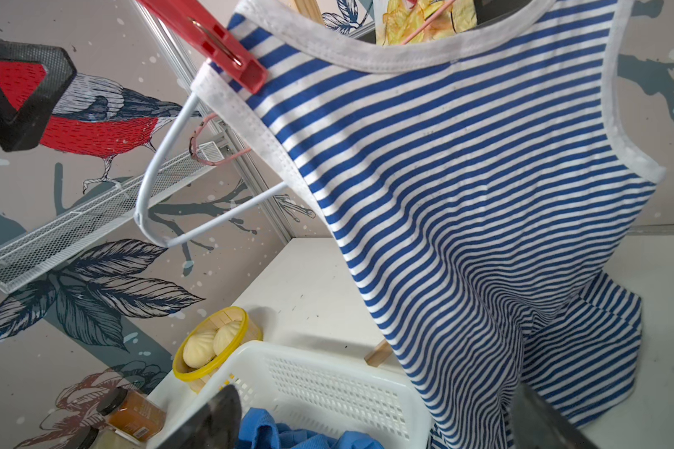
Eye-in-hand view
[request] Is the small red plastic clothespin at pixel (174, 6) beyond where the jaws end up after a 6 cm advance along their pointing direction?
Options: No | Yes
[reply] Yes
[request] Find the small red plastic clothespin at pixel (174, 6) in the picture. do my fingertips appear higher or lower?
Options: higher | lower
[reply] lower
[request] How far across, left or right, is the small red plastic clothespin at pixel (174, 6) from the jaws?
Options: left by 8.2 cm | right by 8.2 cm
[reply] left by 8.2 cm
